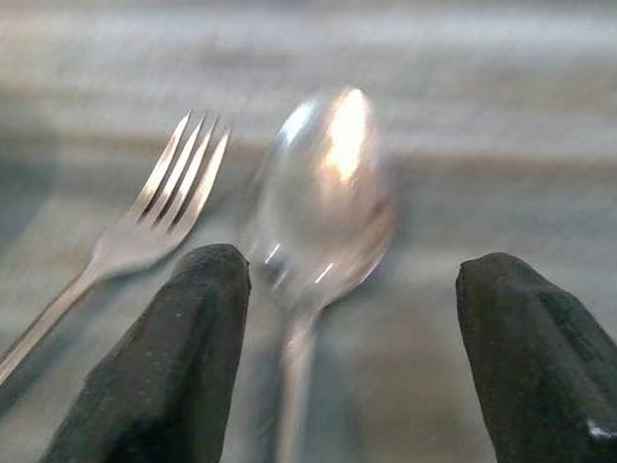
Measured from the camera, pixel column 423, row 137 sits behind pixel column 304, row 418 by 6.4 cm.
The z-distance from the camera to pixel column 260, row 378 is 10.9 cm.
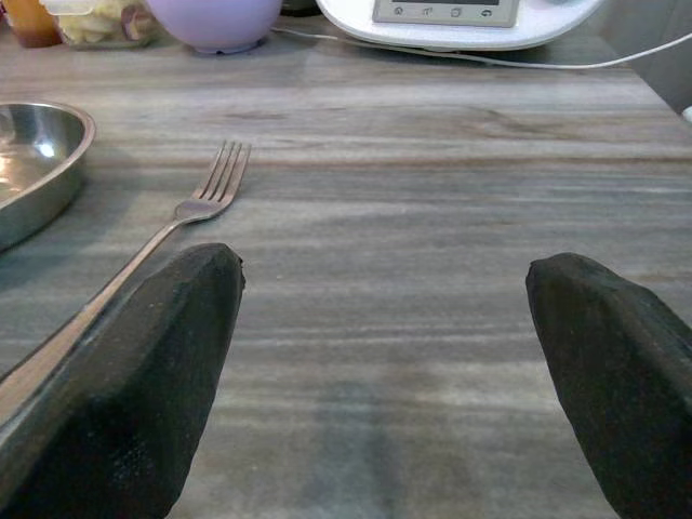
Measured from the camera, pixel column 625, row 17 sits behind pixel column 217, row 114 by 28.3 cm.
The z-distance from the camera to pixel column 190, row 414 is 7.2 cm.
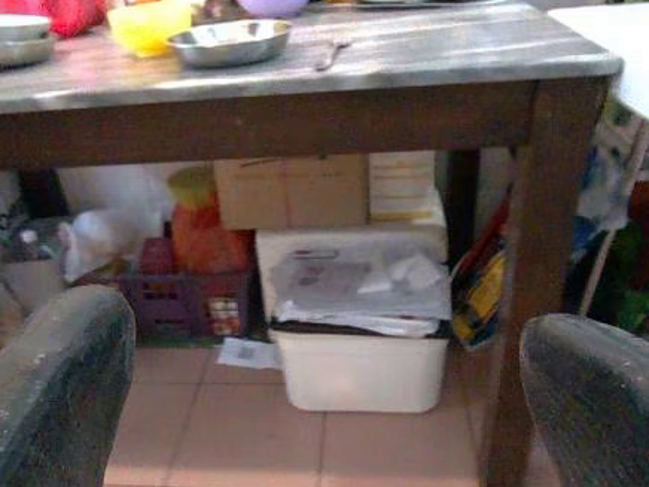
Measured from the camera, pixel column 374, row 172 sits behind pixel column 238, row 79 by 55.4 cm.
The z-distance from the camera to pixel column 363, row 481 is 102.0 cm.
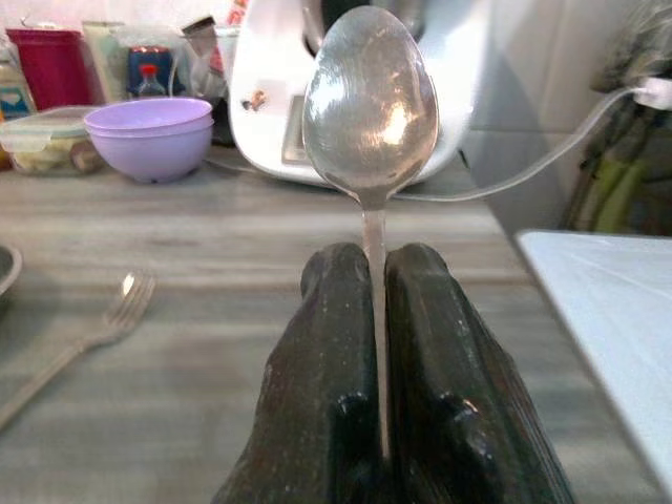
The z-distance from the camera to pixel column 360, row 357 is 6.1 cm.
